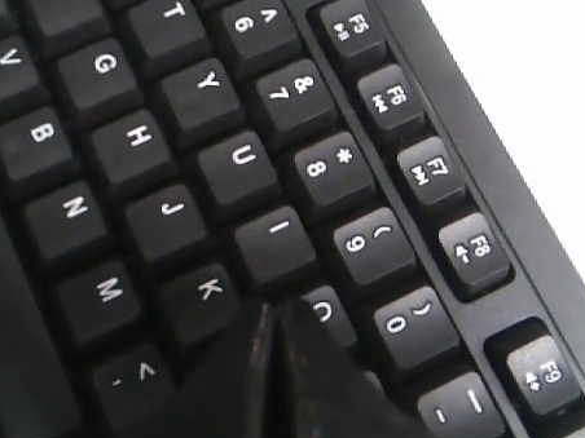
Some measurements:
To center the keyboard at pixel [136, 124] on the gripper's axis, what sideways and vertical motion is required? Move 1.2 in left and 1.6 in up.
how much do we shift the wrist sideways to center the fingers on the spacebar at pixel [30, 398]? Should be 1.9 in left.
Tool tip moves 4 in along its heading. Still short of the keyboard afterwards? Nope.
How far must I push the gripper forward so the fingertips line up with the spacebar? 0.3 in more.
